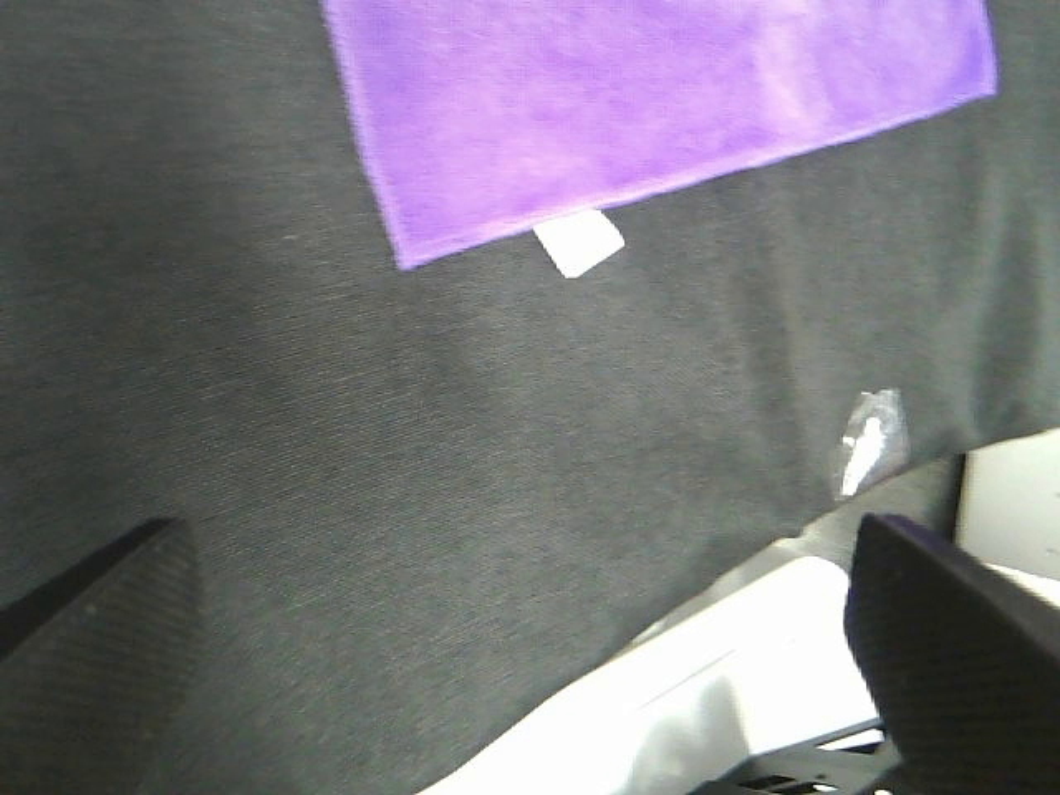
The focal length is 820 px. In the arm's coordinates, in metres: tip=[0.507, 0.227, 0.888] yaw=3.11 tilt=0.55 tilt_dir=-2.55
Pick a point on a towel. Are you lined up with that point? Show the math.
Towel: at (663, 100)
Spot straight below the gripper: (302, 435)
Error right in the picture: about 0.137 m
Error up in the picture: about 0.122 m
Picture right, in the arm's axes = (cos(yaw), sin(yaw)) = (cos(3.11), sin(3.11)) = (-1.000, 0.032)
Picture up, in the arm's axes = (-sin(yaw), cos(yaw)) = (-0.032, -1.000)
Move = error right * picture right + error up * picture up = 0.137 * (-1.000, 0.032) + 0.122 * (-0.032, -1.000) = (-0.141, -0.118) m
Goal = tip + move = (0.507, 0.227) + (-0.141, -0.118) = (0.366, 0.109) m
Length of the move = sqrt((-0.141)^2 + (-0.118)^2) = 0.184 m
Lined up (within 0.02 m)? 0.184 >= 0.02, so no
